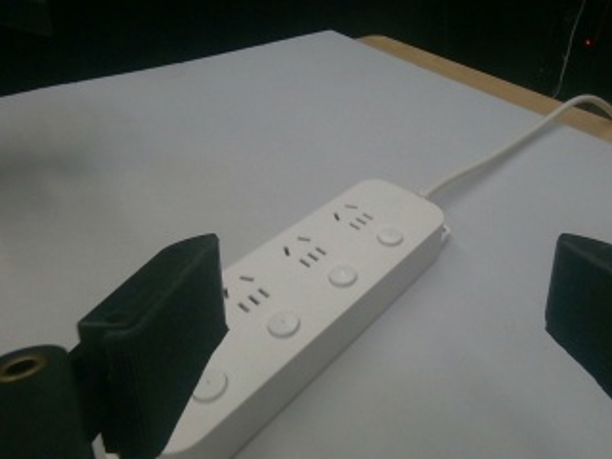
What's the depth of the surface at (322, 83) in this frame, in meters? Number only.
0.511
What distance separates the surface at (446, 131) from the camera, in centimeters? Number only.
40.5
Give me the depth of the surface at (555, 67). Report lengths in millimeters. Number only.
1583
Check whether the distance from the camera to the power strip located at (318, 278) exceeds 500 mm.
nope
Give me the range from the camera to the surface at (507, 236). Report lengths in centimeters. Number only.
28.6
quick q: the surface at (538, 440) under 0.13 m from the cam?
nope
